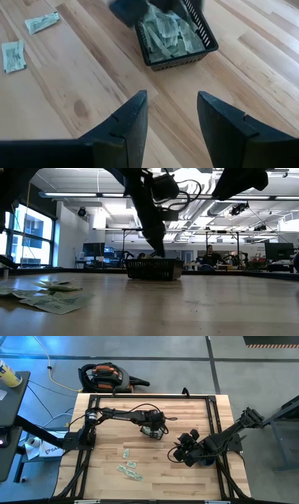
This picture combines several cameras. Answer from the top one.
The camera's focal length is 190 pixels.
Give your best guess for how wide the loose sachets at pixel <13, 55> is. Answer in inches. about 1.4 inches
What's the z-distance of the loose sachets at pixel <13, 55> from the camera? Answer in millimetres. about 336 millimetres
